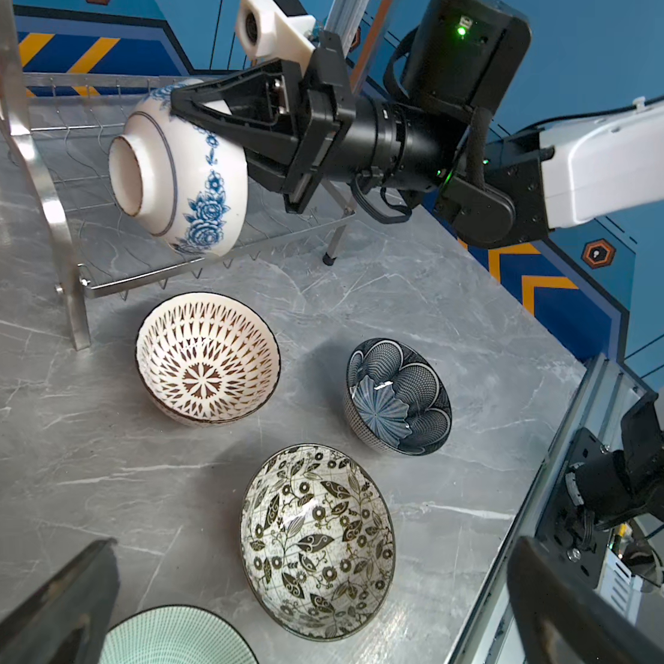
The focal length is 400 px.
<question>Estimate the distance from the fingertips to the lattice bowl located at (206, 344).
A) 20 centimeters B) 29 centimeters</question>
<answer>B) 29 centimeters</answer>
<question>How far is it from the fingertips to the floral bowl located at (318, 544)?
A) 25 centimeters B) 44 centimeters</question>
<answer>A) 25 centimeters</answer>
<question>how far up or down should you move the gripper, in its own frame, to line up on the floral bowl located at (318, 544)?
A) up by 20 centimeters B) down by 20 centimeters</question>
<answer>B) down by 20 centimeters</answer>
